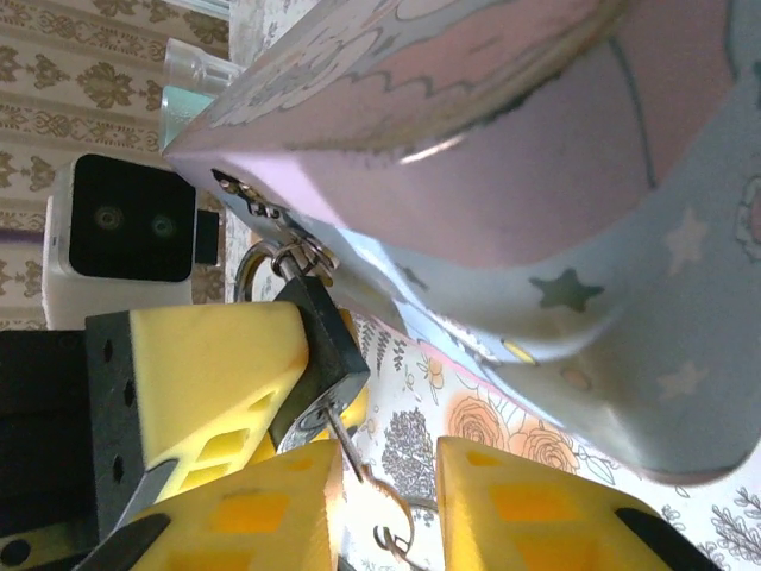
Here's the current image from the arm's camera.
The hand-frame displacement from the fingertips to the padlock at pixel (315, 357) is 1.5 cm to the left, 1.7 cm up and 1.2 cm forward.
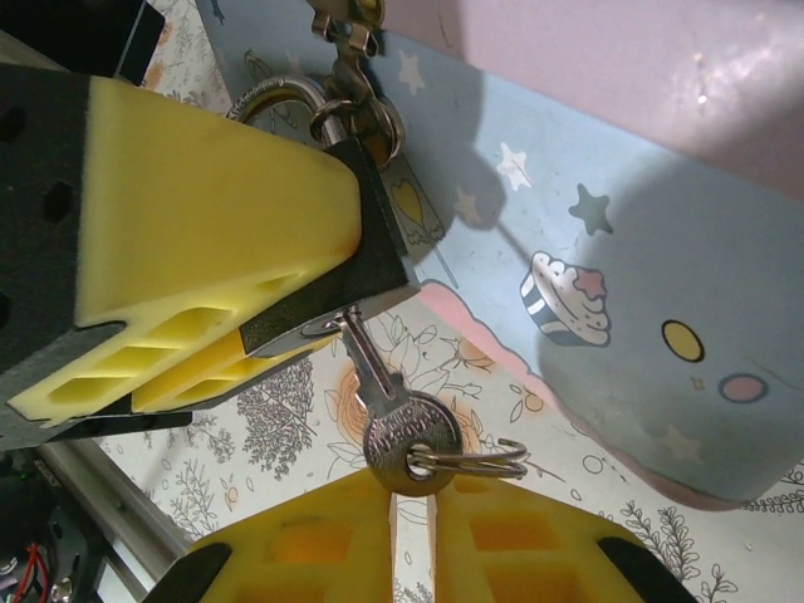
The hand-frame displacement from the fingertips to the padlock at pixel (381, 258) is 0.5 cm to the left, 4.5 cm up and 0.3 cm forward.
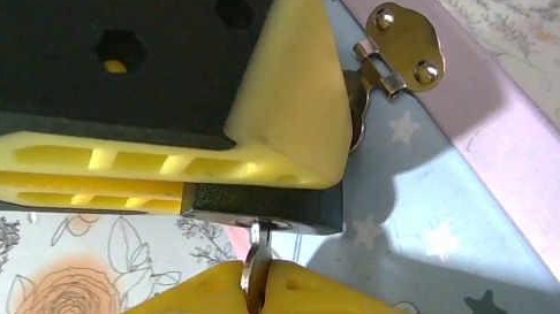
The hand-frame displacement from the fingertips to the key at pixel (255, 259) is 0.0 cm to the left, 1.2 cm up and 0.5 cm back.
